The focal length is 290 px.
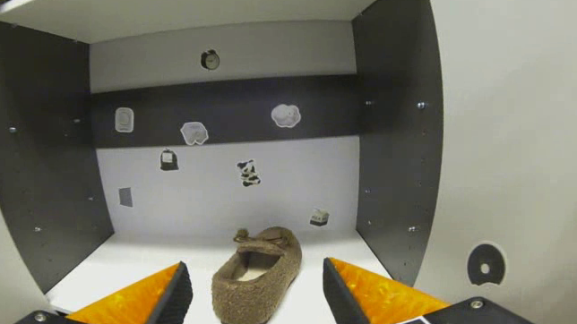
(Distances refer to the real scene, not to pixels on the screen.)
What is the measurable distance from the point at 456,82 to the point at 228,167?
0.40m

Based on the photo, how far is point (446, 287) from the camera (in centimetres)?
23.0

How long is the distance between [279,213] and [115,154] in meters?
0.34

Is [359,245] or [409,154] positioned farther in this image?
[359,245]

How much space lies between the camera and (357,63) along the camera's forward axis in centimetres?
47.6

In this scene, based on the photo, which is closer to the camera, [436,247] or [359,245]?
[436,247]

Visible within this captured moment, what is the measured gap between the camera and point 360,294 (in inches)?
4.55

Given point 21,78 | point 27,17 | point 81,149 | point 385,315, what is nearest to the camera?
point 385,315

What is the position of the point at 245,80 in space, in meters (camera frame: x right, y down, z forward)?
(-0.074, -0.161, 0.473)

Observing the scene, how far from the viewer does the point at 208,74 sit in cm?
46.2

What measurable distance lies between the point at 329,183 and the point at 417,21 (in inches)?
14.12

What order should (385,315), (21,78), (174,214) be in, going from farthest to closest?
(174,214) → (21,78) → (385,315)

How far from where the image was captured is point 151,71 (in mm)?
446

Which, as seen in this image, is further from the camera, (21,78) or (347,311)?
(21,78)

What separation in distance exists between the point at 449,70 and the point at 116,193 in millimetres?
583

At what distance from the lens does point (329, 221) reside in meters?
0.56

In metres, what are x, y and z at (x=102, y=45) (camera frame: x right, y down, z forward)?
(-0.350, -0.246, 0.415)

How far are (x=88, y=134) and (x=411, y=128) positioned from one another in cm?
53.0

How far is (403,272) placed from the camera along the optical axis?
0.34 m

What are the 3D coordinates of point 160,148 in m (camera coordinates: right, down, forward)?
(-0.231, -0.025, 0.483)

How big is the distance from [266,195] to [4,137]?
44.5cm

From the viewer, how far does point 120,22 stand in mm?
333

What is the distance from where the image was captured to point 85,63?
40.3cm
